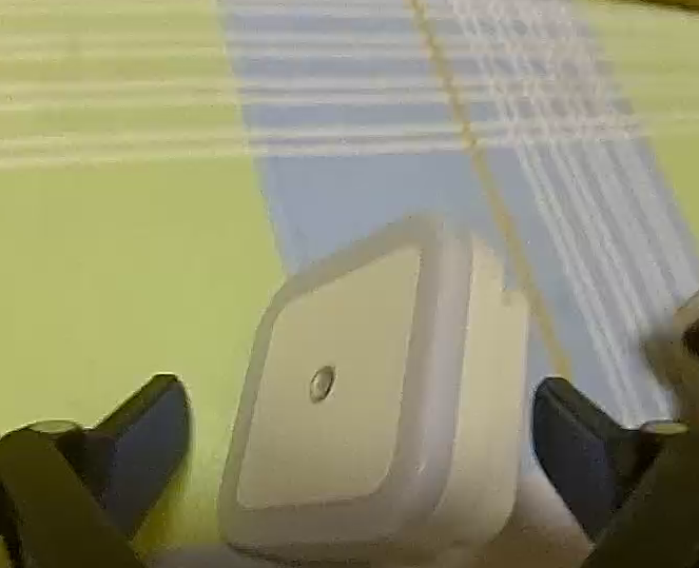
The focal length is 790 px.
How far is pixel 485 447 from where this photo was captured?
0.380ft

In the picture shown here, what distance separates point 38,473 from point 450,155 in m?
0.170

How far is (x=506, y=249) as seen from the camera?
0.738ft

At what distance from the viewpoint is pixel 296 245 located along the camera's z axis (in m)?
0.203

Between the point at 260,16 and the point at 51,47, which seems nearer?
the point at 51,47

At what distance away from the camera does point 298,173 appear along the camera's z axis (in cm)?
21.2

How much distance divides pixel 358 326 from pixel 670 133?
188mm

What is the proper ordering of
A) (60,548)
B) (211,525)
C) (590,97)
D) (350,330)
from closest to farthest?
(60,548)
(350,330)
(211,525)
(590,97)

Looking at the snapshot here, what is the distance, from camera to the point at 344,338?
13.9 centimetres

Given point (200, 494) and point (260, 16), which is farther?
point (260, 16)

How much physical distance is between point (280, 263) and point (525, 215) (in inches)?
3.12

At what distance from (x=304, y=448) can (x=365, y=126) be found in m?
0.119

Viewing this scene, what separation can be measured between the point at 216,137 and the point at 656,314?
0.143m

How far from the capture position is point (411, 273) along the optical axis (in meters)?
0.132

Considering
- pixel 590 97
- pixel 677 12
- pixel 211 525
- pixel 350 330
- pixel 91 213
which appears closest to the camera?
pixel 350 330

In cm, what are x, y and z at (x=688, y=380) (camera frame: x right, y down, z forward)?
(10.4, 3.2, 22.5)

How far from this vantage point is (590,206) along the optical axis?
0.242 meters

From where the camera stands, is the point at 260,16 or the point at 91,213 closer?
the point at 91,213

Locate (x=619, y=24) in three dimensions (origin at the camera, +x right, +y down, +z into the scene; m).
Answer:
(0.108, -0.102, 0.288)

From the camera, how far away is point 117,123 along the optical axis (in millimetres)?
200

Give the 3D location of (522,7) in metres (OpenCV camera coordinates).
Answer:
(0.064, -0.101, 0.273)

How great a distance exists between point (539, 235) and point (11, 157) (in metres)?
0.151

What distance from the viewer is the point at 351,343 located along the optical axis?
13.7 centimetres
